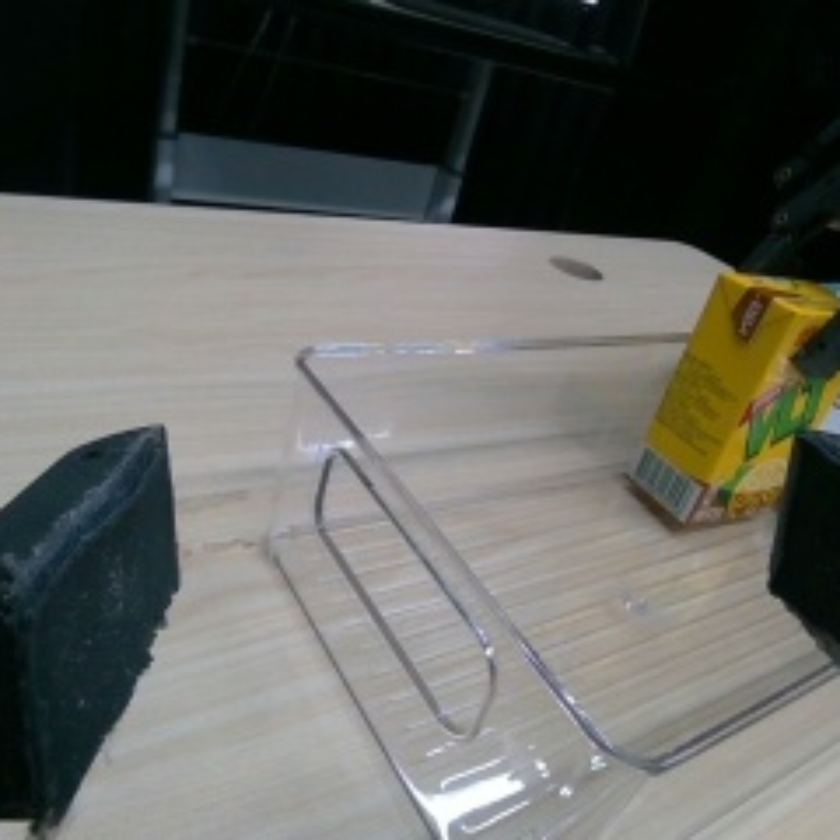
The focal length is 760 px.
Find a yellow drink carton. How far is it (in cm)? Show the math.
Pixel: (740, 400)
Edge pixels: (684, 524), (804, 283)
Span in the image = √((804 - 684)² + (524 - 283)²) = 269 px
Actual span ≈ 11.6 cm
Depth = focal length · actual span / span in the image = 760 · 11.6 / 269 = 32.8 cm
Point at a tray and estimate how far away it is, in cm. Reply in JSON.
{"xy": [561, 642], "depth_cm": 28.2}
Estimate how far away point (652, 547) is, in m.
0.347
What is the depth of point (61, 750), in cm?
6.8
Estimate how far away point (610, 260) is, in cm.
70.4
